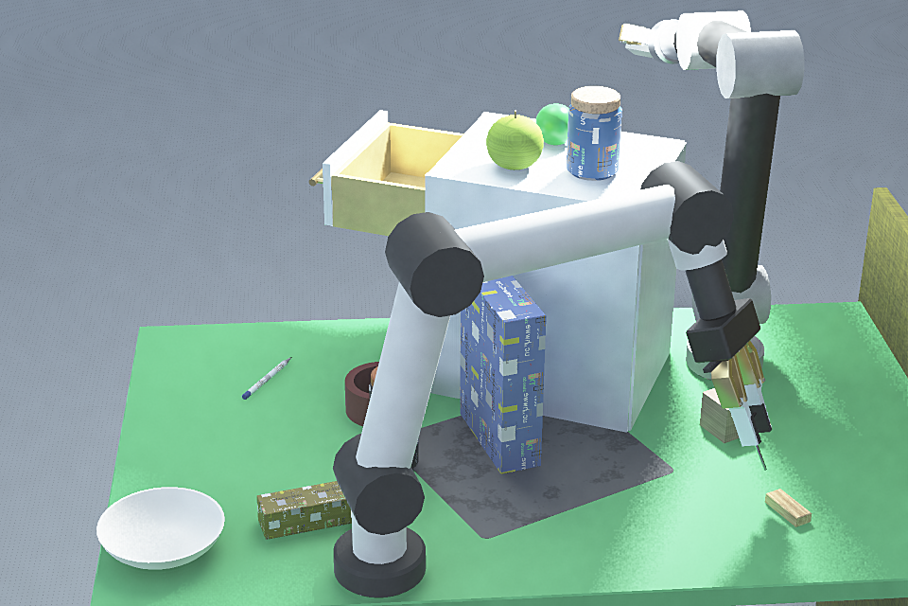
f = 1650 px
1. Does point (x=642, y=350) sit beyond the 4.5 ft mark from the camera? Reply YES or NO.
YES
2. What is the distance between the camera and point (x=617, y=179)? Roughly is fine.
The distance from the camera to point (x=617, y=179) is 7 ft.
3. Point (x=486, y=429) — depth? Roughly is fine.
The estimated depth of point (x=486, y=429) from the camera is 7 ft.
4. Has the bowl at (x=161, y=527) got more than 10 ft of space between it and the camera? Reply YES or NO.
NO
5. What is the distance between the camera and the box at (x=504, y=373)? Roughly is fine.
The camera sees the box at (x=504, y=373) at a depth of 7 ft.
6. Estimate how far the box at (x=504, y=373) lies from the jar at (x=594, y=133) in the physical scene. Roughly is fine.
In the real scene, the jar at (x=594, y=133) and the box at (x=504, y=373) are separated by 1 ft, point to point.
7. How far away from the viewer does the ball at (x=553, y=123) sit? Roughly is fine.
The camera sees the ball at (x=553, y=123) at a depth of 7 ft.
